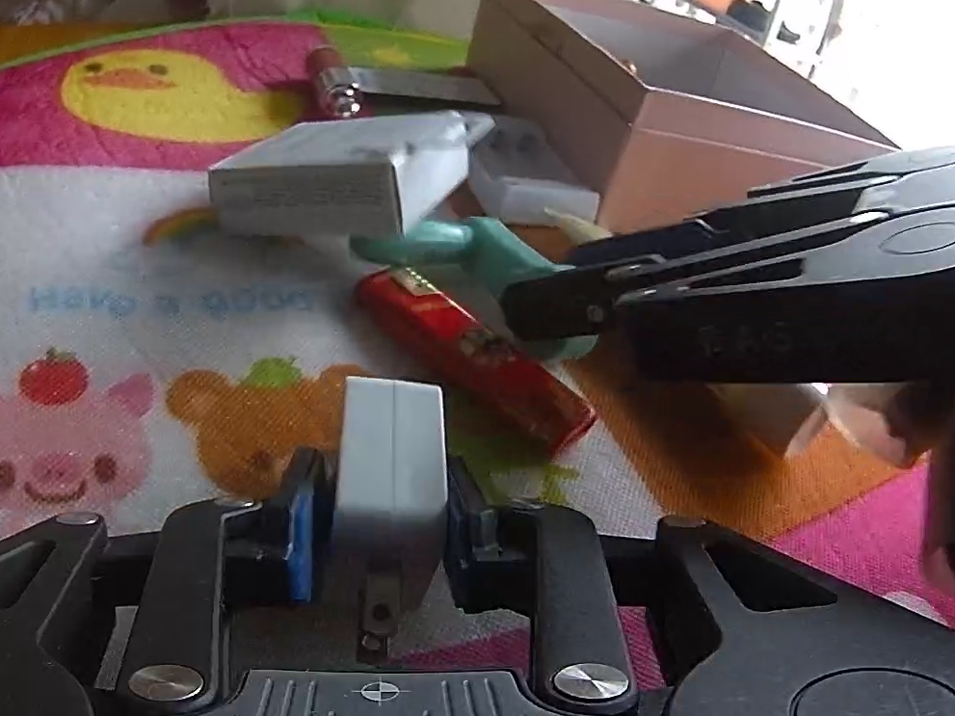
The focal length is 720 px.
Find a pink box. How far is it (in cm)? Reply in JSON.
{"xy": [709, 121], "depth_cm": 27.6}
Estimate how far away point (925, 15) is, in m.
1.776
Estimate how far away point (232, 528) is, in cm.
9.7
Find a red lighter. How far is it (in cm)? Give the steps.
Position in the image: (404, 304)
Opposite edges: (454, 383), (492, 331)
Size in pixels = √((492 - 454)² + (383 - 331)²) = 64 px
Physical size ≈ 1.9 cm
Depth = focal length × physical size / size in pixels = 720 × 1.9 / 64 = 21.4 cm
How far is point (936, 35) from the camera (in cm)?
175.8
